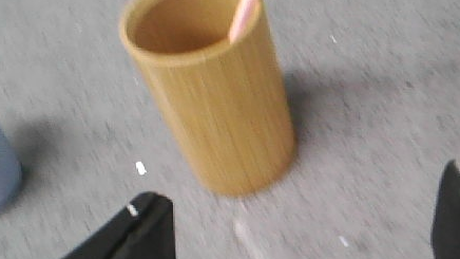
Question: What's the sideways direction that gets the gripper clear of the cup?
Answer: right

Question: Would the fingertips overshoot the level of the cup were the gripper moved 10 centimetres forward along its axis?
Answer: no

